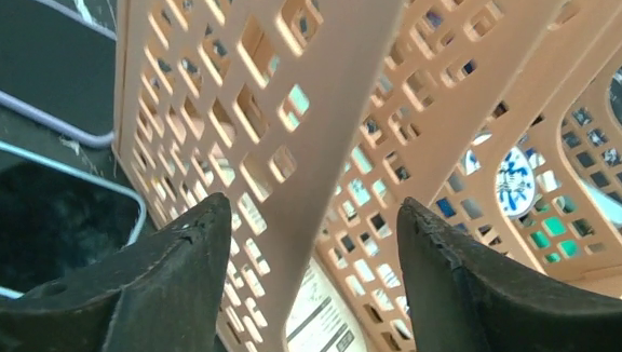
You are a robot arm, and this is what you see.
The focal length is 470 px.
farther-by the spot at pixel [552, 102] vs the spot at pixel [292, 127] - 19 cm
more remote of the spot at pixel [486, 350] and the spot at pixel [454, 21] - the spot at pixel [454, 21]
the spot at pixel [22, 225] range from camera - 26 cm
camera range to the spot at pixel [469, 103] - 17 cm
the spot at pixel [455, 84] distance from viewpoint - 17 cm
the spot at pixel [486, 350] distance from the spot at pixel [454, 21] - 12 cm
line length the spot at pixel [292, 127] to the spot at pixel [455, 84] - 8 cm
